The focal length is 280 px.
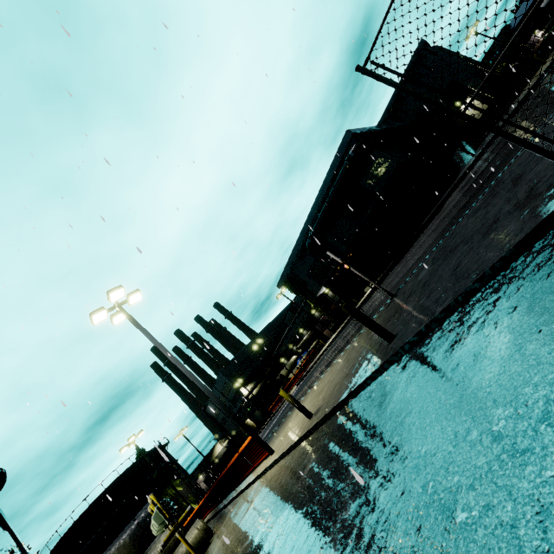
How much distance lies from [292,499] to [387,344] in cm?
348

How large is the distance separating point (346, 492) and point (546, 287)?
3072mm

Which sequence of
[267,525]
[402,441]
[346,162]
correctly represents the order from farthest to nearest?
1. [346,162]
2. [267,525]
3. [402,441]

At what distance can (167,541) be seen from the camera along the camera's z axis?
3.19m

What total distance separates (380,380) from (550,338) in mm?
3442

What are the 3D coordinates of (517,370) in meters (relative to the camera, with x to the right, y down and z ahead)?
(1.83, 0.72, 2.11)

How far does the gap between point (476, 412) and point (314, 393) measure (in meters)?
10.6

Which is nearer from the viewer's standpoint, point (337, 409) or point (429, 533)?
point (429, 533)

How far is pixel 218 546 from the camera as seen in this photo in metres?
9.08

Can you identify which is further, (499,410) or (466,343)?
(466,343)

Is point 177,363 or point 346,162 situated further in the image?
point 346,162

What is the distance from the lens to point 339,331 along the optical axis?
32.6 metres

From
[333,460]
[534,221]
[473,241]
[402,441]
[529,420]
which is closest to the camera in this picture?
[529,420]

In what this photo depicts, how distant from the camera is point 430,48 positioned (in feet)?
141

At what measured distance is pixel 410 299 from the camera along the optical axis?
268 inches

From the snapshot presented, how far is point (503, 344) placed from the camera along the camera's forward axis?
8.17ft

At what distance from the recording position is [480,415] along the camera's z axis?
7.02 feet

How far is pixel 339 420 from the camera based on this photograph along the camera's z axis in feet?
19.3

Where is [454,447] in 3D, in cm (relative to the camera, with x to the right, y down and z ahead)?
(139, 134, 217)

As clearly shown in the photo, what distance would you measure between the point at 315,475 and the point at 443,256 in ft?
17.9

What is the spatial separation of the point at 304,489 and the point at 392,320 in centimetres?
421

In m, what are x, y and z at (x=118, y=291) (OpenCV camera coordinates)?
(-7.32, 0.66, 12.76)

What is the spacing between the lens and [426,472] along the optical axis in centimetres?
228
